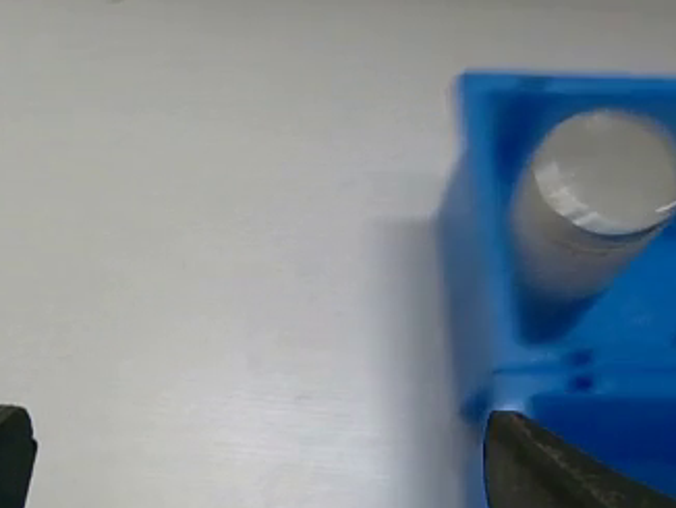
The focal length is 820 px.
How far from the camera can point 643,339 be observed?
468mm

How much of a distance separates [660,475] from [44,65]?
1.428 feet

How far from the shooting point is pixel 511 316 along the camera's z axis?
0.343 m

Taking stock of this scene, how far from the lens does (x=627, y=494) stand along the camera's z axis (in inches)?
3.94

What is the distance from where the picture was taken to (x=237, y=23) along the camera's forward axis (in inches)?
21.53

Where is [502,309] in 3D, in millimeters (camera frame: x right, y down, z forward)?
(68, 24, 343)

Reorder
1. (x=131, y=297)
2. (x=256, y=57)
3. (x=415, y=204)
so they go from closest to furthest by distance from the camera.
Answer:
(x=131, y=297)
(x=415, y=204)
(x=256, y=57)

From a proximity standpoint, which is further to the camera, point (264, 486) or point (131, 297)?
point (131, 297)

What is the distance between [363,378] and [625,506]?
1.143 ft

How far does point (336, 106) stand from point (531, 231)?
20.7 centimetres

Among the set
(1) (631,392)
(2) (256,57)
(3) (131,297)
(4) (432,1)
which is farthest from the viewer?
(4) (432,1)

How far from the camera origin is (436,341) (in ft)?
1.496

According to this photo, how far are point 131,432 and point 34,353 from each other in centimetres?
7.0

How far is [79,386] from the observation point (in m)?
0.422

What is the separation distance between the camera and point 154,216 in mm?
474

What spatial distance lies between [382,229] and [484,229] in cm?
12.9

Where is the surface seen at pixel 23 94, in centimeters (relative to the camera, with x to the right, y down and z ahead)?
(-19.6, -9.9, 50.5)

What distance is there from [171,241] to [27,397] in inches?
4.67

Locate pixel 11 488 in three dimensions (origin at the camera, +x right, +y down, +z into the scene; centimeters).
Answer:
(-5.6, 4.0, 13.3)

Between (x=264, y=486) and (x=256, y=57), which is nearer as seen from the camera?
(x=264, y=486)

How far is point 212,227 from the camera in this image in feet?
1.559

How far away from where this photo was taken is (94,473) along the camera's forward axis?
1.317 ft

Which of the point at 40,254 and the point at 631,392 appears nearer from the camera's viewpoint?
the point at 631,392
